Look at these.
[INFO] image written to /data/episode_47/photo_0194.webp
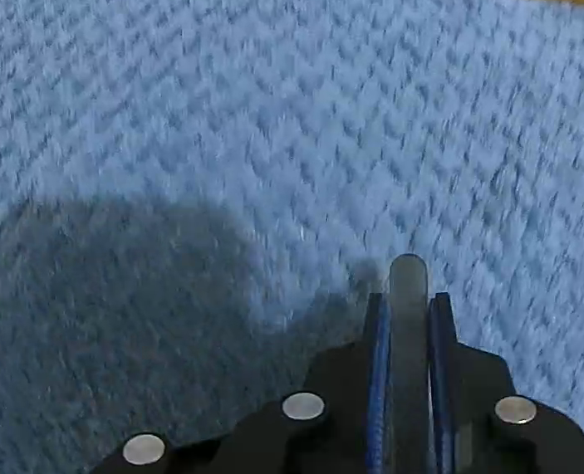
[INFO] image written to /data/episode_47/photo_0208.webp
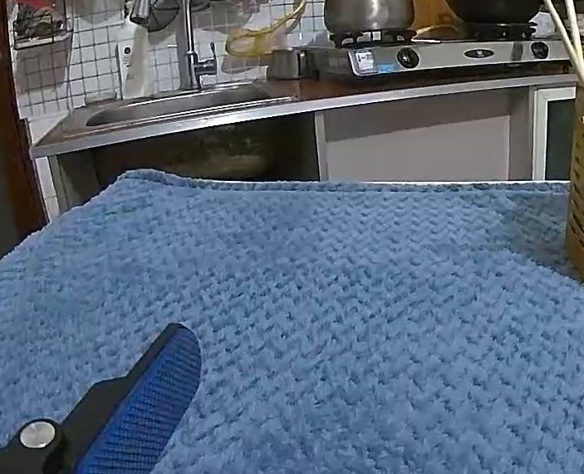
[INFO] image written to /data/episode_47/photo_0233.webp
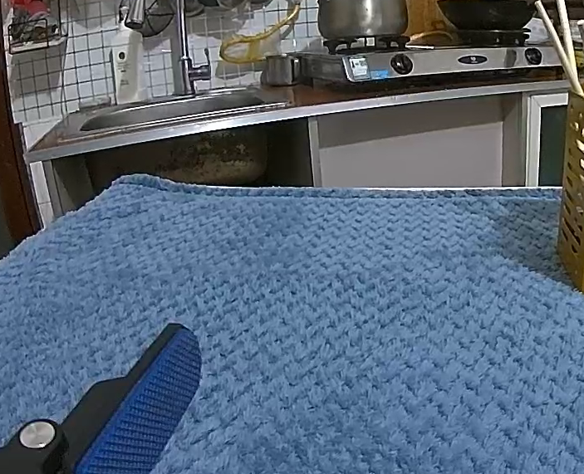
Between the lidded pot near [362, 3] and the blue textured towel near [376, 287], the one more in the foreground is the blue textured towel.
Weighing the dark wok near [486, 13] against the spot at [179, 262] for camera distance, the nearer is the spot at [179, 262].
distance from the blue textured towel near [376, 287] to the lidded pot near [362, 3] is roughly 105cm
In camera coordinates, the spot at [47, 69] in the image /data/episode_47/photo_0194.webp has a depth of 19cm.
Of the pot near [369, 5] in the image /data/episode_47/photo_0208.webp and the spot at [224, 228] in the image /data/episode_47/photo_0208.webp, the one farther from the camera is the pot near [369, 5] in the image /data/episode_47/photo_0208.webp.
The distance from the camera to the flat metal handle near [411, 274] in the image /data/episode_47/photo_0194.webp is 13cm.
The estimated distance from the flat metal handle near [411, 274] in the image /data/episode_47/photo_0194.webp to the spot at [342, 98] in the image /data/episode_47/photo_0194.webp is 8cm.
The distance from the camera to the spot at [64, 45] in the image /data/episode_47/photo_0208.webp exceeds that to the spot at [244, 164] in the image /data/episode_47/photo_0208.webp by 23cm.
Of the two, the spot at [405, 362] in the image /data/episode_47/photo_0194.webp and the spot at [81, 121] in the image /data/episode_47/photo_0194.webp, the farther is the spot at [81, 121] in the image /data/episode_47/photo_0194.webp.
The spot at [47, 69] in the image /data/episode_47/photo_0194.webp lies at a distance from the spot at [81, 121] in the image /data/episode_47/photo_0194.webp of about 4cm.
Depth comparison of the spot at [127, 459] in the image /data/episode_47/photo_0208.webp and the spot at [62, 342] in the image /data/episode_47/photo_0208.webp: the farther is the spot at [62, 342] in the image /data/episode_47/photo_0208.webp.
